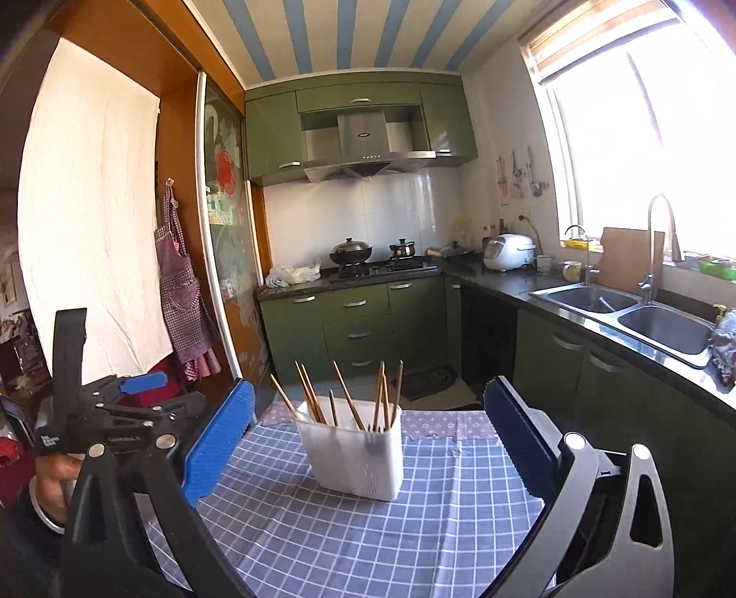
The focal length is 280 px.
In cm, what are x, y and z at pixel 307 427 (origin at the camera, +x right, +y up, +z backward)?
(-7.8, -16.6, -35.1)

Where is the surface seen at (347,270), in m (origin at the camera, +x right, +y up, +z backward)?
(-0.136, 0.244, -2.104)

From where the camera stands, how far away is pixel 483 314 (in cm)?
137.1

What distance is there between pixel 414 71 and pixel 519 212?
4.524ft

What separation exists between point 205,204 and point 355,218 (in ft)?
4.44

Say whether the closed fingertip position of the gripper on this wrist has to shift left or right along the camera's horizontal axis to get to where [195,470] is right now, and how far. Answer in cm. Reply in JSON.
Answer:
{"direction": "left", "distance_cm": 5.2}

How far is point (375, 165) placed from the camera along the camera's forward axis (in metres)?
1.89

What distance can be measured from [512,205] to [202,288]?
1.98 meters

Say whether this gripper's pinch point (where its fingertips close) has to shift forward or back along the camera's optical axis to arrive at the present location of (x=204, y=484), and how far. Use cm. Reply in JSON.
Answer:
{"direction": "back", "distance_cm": 6.5}

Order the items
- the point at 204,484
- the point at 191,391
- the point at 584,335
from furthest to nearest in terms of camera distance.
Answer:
the point at 191,391 → the point at 584,335 → the point at 204,484

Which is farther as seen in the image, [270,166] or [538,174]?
[270,166]

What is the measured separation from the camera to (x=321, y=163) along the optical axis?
1.75 metres

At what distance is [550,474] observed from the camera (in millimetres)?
58

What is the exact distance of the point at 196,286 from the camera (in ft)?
3.96

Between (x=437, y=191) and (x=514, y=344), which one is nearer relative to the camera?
(x=514, y=344)

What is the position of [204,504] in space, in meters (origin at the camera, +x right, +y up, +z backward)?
(-0.280, -0.350, -0.341)

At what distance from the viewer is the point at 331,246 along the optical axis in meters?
2.31

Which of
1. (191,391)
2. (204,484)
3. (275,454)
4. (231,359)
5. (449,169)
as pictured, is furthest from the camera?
(449,169)

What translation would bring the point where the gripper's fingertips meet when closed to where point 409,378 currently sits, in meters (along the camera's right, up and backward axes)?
(0.321, -0.519, -1.915)

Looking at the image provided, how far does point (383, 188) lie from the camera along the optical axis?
2250 millimetres

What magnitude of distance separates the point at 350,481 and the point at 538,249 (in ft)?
5.65

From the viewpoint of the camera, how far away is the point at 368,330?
1951 mm

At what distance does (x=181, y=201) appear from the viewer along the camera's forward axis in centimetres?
114.6

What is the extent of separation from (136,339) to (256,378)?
840mm

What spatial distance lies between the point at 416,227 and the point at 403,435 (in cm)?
206.8

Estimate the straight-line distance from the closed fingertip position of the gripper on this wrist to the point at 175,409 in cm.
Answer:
15.9

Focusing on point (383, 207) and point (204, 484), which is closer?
point (204, 484)
